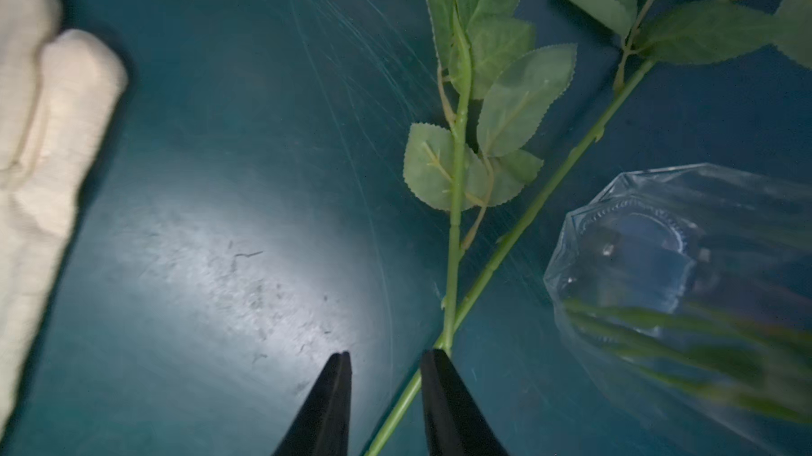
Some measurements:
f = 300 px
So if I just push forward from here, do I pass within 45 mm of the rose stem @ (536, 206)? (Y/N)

N

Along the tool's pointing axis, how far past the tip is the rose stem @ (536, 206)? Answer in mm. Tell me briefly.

86 mm ahead.

